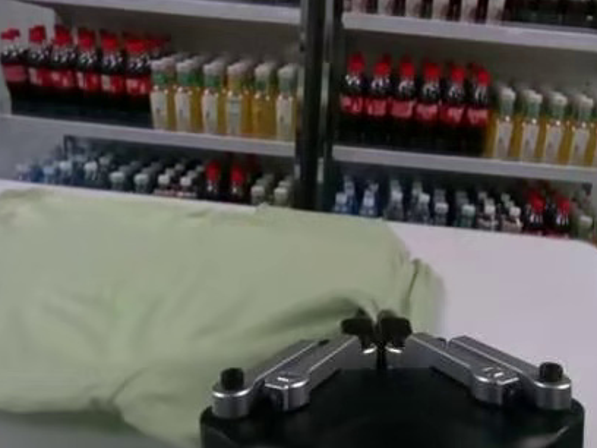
Which of the point at column 389, row 289 or the point at column 113, row 419 is the shorter distance from the camera? Answer in a sentence.
Of the two, the point at column 389, row 289 and the point at column 113, row 419, the one nearest the camera is the point at column 113, row 419.

Which has the larger depth value, the point at column 147, row 245 or the point at column 562, row 202? Answer in a sentence.
Given the point at column 147, row 245 and the point at column 562, row 202, the farther one from the lens is the point at column 562, row 202.

Quick one: depth of the point at column 2, row 103 in m? Answer in a sentence.
The camera sees the point at column 2, row 103 at a depth of 1.54m.

Tell me the distance from the camera to the point at column 179, row 31. [m] Answer in a sentence.
Looking through the camera, the point at column 179, row 31 is about 1.64m away.

How far is the point at column 43, row 56 from me, looking through this camera in m? Tell me briefly.
The point at column 43, row 56 sits 1.46m from the camera.

